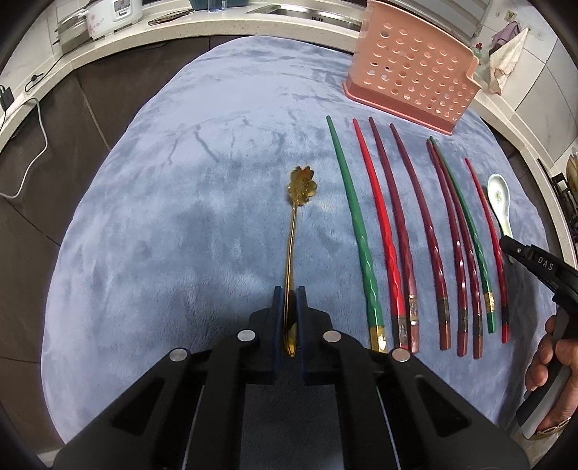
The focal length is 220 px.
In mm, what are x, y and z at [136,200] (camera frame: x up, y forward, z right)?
(25, 133, -112)

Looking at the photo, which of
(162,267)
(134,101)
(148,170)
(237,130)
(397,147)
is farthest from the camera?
(134,101)

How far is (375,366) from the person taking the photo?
6.7 cm

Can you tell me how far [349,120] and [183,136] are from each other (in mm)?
169

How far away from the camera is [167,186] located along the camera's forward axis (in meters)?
0.142

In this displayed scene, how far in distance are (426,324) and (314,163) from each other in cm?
15.0

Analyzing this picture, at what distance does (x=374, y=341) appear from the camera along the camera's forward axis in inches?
4.48

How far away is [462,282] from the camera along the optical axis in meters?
0.140

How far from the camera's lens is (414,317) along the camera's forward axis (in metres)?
0.122

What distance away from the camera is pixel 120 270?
0.108 meters

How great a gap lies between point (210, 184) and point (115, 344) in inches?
4.90

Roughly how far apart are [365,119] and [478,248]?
18.5cm

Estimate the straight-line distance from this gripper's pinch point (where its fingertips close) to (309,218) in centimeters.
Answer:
5.1

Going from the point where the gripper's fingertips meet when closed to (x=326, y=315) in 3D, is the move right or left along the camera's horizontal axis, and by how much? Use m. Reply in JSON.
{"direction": "right", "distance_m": 0.017}

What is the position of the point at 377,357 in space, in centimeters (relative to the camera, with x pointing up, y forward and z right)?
(-4.7, 7.1, 3.4)

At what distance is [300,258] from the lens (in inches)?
5.28

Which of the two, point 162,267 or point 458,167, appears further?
point 458,167

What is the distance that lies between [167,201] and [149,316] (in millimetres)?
77

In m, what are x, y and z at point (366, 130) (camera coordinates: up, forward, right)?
(0.111, 0.209, 0.082)

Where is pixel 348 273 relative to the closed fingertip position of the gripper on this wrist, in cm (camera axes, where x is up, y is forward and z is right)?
(1.1, 0.4, 3.7)

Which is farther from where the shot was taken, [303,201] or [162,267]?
[303,201]

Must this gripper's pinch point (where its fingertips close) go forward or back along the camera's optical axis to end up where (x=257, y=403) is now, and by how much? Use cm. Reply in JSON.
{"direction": "back", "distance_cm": 3.9}

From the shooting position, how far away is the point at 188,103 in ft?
0.653

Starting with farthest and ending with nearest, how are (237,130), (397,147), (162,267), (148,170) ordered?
(397,147) > (237,130) > (148,170) > (162,267)

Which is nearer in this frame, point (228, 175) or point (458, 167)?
point (228, 175)

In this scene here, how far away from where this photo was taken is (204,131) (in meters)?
0.176

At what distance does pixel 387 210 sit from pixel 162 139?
0.206 metres
